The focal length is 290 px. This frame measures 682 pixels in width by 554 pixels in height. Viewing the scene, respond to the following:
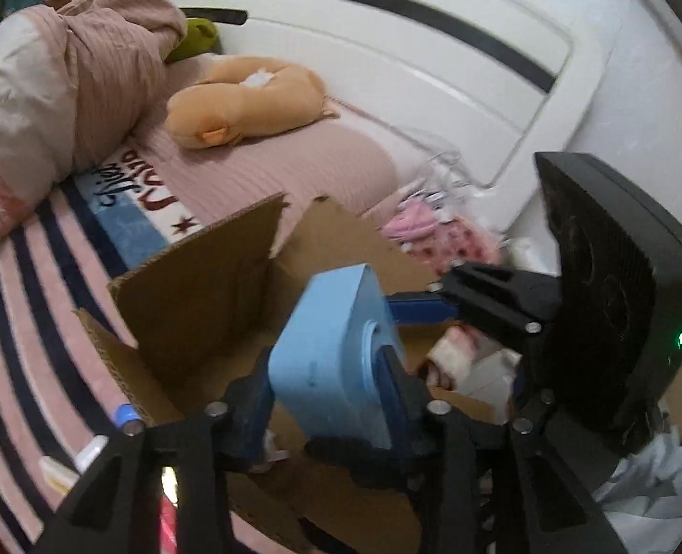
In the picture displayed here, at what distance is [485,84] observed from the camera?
1.443 feet

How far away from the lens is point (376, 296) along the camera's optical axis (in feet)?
0.447

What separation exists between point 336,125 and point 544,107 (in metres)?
0.428

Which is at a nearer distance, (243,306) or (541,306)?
(541,306)

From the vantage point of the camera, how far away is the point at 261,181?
0.346m

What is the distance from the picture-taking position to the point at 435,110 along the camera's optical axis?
0.518 metres

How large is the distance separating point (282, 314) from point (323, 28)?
0.680 m

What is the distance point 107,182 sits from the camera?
0.369 metres

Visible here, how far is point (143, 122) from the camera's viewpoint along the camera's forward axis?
0.415 meters

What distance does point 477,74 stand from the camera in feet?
1.431

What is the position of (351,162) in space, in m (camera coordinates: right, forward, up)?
(0.017, 0.408, 0.170)

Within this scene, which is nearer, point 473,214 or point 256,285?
point 256,285

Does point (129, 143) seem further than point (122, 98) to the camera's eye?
Yes

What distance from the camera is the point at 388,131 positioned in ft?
1.704

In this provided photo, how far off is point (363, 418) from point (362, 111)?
65.5cm

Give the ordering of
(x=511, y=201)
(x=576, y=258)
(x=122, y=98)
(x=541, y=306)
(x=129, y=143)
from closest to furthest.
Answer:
1. (x=576, y=258)
2. (x=541, y=306)
3. (x=122, y=98)
4. (x=129, y=143)
5. (x=511, y=201)

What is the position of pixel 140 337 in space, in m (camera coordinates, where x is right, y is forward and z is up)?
(-0.127, 0.151, -0.039)

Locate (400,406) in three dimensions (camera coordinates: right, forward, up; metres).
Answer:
(0.019, 0.082, -0.040)

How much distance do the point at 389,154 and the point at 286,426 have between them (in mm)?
430

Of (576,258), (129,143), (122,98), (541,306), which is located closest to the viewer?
(576,258)

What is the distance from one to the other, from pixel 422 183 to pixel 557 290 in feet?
1.445

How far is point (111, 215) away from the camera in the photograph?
1.095 feet

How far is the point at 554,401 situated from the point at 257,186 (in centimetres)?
35.9
